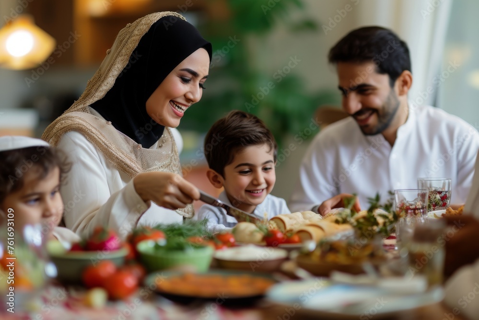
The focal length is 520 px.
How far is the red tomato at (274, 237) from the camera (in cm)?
135.6
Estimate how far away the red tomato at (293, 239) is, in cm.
135.8
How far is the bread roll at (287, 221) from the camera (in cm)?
159.3
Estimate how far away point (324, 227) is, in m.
1.40
